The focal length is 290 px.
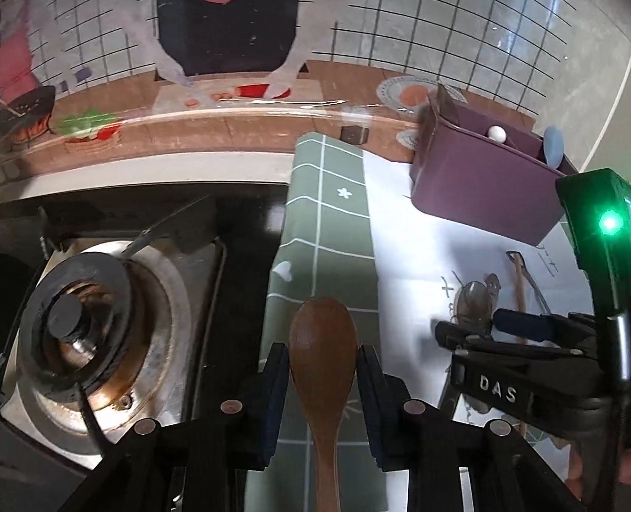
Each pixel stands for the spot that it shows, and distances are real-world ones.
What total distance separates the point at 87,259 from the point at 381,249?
9.62 inches

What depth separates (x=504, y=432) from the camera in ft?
0.185

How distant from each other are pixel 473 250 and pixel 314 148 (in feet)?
0.648

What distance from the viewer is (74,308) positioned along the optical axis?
0.145 m

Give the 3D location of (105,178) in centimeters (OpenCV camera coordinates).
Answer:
(-27.7, -10.7, 30.1)

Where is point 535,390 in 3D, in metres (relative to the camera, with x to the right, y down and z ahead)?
(0.084, 0.050, 0.079)

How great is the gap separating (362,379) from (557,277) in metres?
0.303

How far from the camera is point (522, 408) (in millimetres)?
83

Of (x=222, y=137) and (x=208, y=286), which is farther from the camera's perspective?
(x=222, y=137)

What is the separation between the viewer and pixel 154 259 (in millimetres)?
212

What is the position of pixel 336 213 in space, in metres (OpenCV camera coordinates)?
(0.019, -0.037, 0.254)

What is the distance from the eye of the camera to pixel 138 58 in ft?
0.781

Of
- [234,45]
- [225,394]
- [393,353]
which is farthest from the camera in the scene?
[234,45]

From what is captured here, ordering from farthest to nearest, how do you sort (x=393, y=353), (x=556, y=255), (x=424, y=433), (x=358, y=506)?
(x=556, y=255) → (x=393, y=353) → (x=358, y=506) → (x=424, y=433)

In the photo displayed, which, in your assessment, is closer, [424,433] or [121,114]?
[424,433]

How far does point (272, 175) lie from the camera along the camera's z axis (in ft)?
1.009

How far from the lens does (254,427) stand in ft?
0.231

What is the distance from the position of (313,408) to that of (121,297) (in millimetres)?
140

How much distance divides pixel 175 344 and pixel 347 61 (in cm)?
31.1

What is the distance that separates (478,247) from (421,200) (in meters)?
0.077

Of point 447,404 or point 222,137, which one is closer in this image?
point 447,404

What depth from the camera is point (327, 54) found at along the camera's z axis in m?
0.258

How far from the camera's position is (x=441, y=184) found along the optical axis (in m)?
0.257
